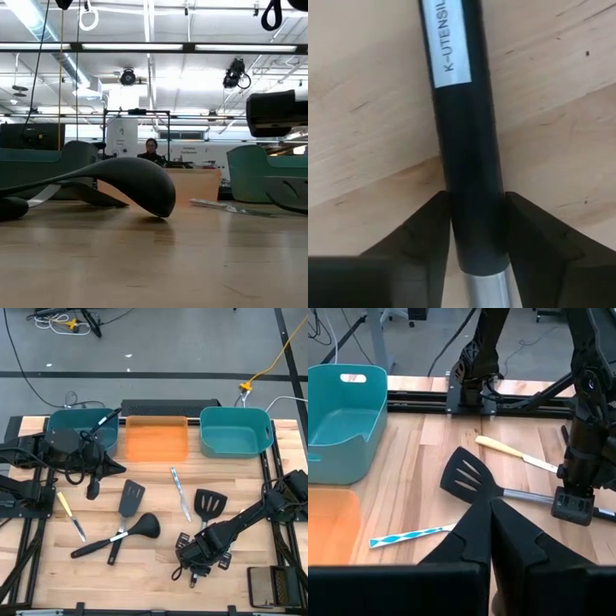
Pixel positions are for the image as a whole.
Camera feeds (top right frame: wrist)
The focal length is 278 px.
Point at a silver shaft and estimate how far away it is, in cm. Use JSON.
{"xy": [480, 290], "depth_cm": 10.6}
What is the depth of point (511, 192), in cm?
10.3
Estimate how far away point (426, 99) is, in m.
0.10
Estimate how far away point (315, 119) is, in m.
0.10
